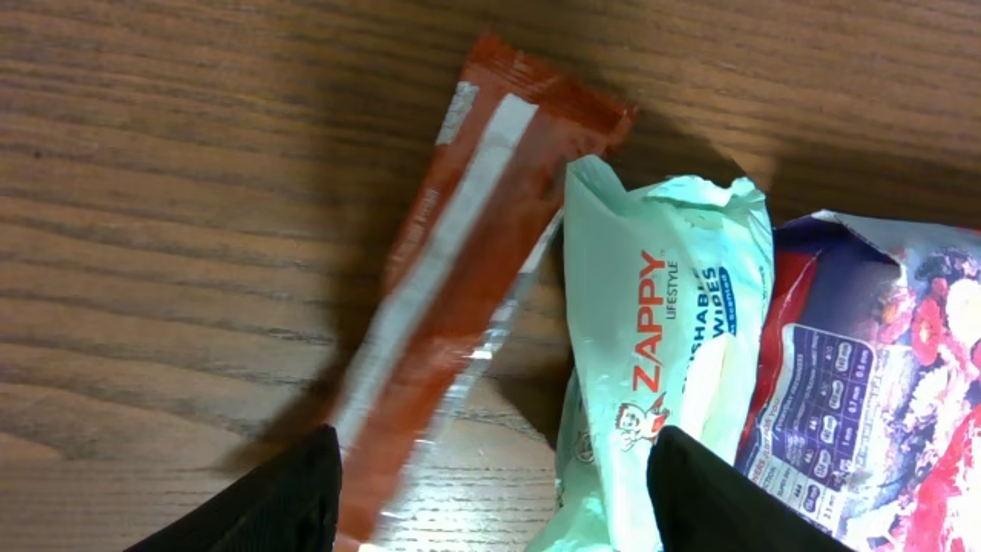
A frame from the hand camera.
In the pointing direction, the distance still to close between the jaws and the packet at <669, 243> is 39 mm.
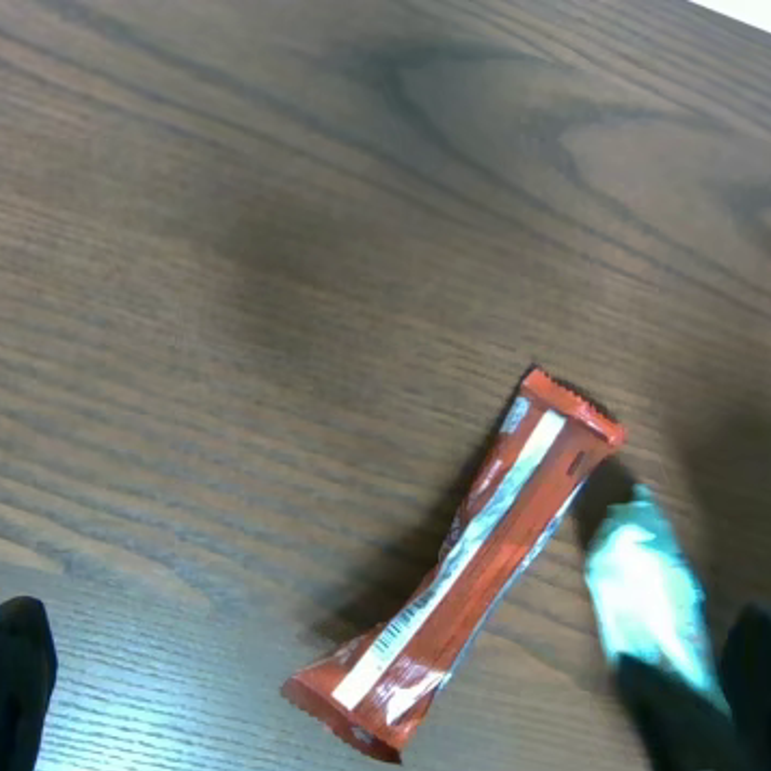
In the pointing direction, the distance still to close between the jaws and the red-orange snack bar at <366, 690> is 111 mm.
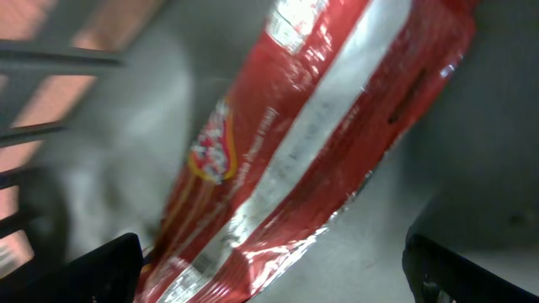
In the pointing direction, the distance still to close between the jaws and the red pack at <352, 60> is 11 mm.
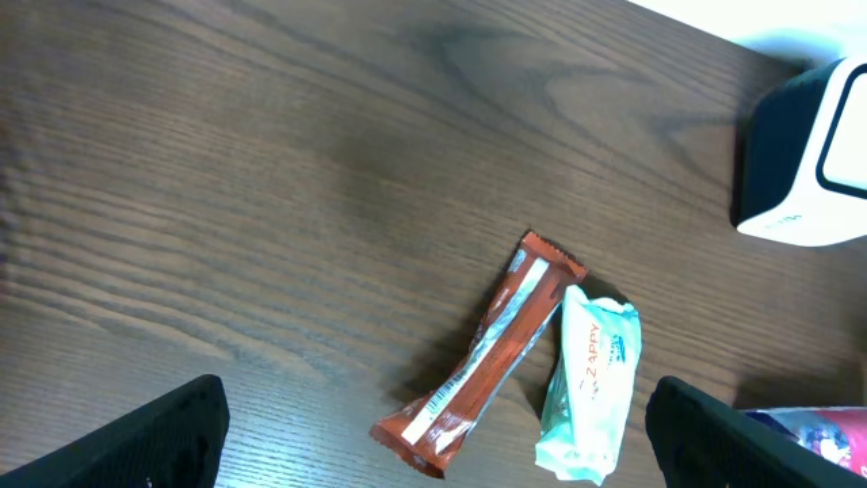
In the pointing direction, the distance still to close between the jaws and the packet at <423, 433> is 109 mm.
